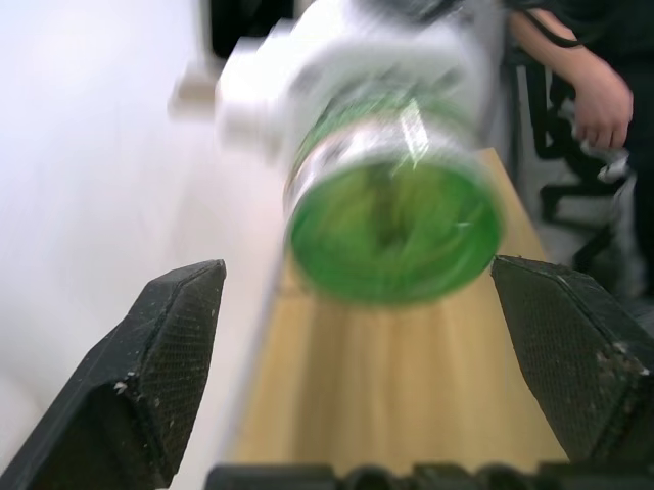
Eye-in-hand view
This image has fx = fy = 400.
> Distance from the spot at (310, 176) to the spot at (432, 265) in inches?
I get 1.6 inches.
> By what amount is the spot at (638, 198) deeper than the spot at (426, 403) in inches?
20.6 inches more distance.
> Where along the depth axis is the spot at (154, 404), counting from the camera in inches?
2.5 inches, roughly.
